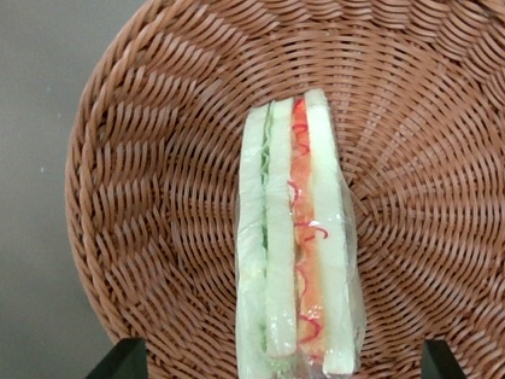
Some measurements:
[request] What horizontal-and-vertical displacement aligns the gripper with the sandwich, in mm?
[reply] 0 right, then 20 up
